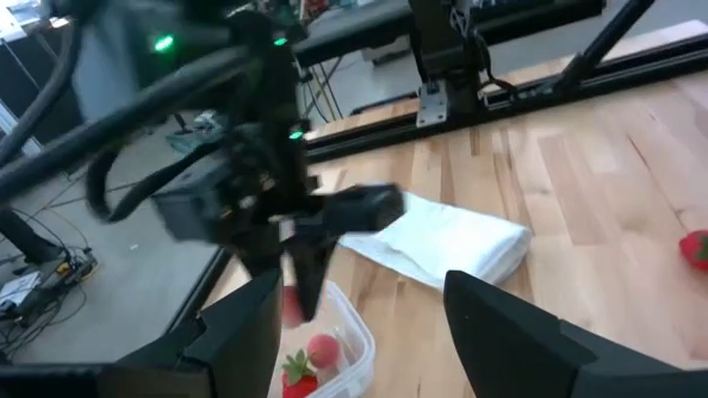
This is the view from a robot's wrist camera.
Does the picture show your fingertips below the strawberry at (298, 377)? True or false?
false
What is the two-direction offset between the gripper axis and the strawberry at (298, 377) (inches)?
left: 1.5 inches; down: 7.7 inches
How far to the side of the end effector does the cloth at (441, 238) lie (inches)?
right: 4.3 inches
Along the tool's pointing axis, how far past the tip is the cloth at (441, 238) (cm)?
28.9 centimeters
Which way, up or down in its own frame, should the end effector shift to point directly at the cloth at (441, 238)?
down
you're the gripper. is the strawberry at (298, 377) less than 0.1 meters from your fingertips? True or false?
false
